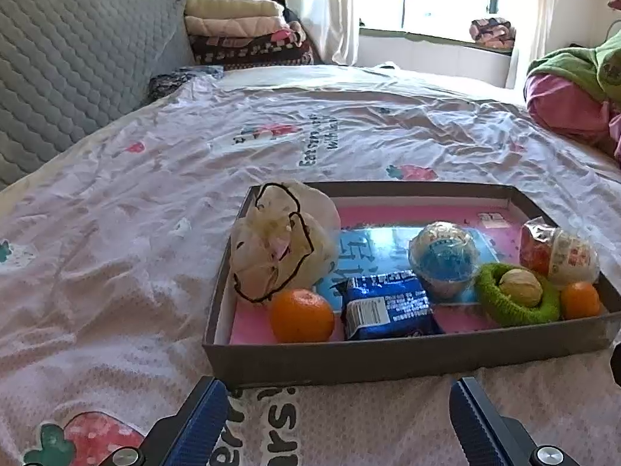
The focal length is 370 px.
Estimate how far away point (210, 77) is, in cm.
90.9
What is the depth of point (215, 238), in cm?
33.4
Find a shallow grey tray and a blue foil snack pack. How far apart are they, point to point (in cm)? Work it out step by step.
Shallow grey tray: at (447, 353), depth ≈ 21.1 cm
Blue foil snack pack: at (382, 305), depth ≈ 23.0 cm
Offset across the image ≈ 4.8 cm
Depth offset = 23.0 - 21.1 = 1.9 cm
Total distance = √(offset across the image² + depth offset²) = √(4.8² + 1.9²) = 5.2 cm
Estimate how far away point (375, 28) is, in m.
2.322
